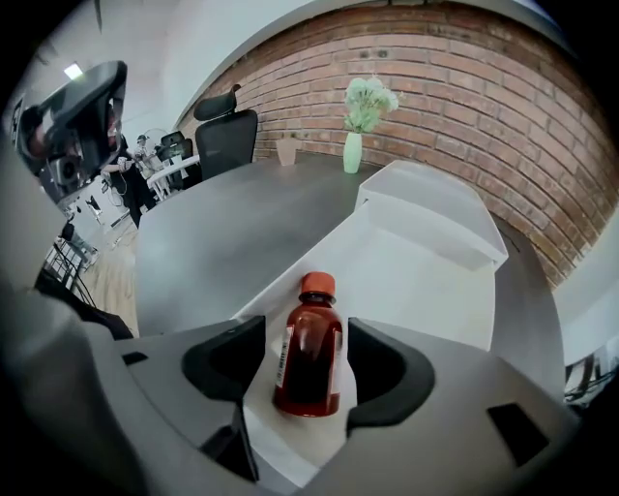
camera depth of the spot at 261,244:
25 centimeters
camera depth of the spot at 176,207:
38 centimeters
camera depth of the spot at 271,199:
36 centimeters
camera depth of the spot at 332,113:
51 centimeters
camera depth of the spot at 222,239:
26 centimeters
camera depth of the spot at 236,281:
20 centimeters
